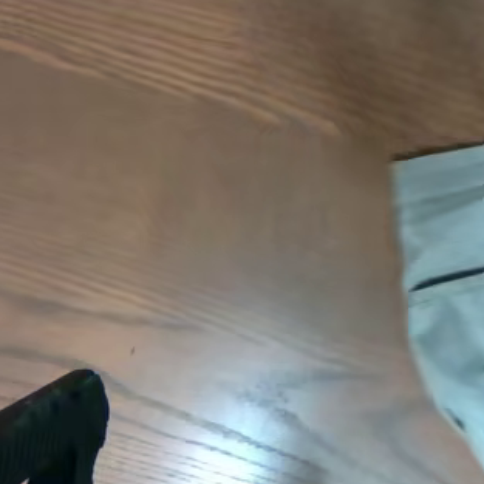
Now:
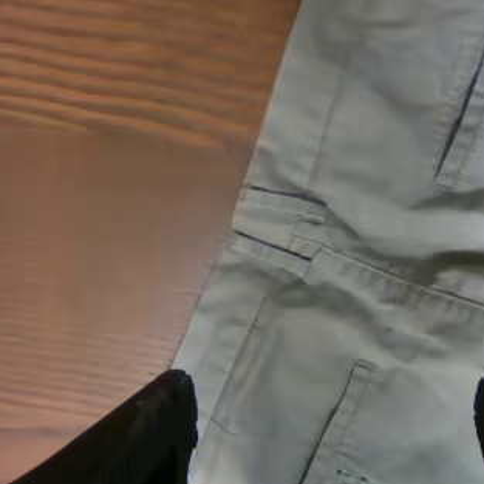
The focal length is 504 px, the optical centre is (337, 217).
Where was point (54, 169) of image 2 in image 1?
[168, 123]
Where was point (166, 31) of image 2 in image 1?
[262, 45]
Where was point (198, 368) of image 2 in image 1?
[239, 284]
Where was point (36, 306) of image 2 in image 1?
[130, 218]
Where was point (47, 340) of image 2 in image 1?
[131, 245]
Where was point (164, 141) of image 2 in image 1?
[247, 114]
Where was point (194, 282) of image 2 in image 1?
[249, 216]
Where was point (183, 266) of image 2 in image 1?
[243, 203]
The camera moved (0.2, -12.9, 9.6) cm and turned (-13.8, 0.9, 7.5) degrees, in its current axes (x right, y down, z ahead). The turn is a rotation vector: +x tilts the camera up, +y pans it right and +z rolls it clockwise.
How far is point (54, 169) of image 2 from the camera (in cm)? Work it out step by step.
In image 1: (168, 123)
Lens distortion: small
With the camera's turn undone = (168, 123) rotated by (13.8, -0.9, -7.5) degrees = (126, 14)
Shift in y = 14 - 169 = -155 px
Pixels from centre = 14 - 217 = -203 px
Depth = (focal length × move down - pixels from centre × move ahead) / shift = (504 × (-12.9) - (-203) × 9.6) / (-155) = (-6501.6 - (-1948.8)) / (-155) = -4552.8 / (-155) = 29.4 cm
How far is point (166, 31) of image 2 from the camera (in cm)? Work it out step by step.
In image 1: (262, 45)
Lens distortion: small
With the camera's turn undone = (262, 45) rotated by (13.8, -0.9, -7.5) degrees = (211, -92)
Shift in y = -92 - 31 = -123 px
Pixels from centre = -92 - 217 = -309 px
Depth = (focal length × move down - pixels from centre × move ahead) / shift = (504 × (-12.9) - (-309) × 9.6) / (-123) = (-6501.6 - (-2966.4)) / (-123) = -3535.2 / (-123) = 28.7 cm
